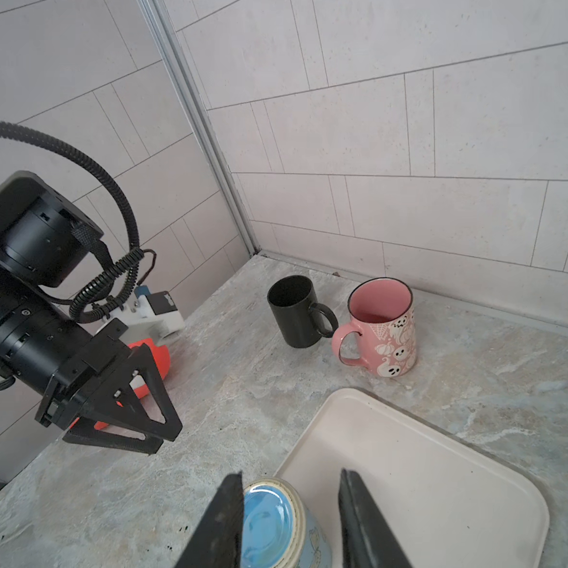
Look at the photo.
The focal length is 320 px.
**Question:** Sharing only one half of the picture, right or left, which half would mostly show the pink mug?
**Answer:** Right.

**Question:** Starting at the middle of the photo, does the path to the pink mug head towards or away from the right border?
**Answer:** Towards.

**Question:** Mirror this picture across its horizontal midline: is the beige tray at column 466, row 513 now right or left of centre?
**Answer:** Right.

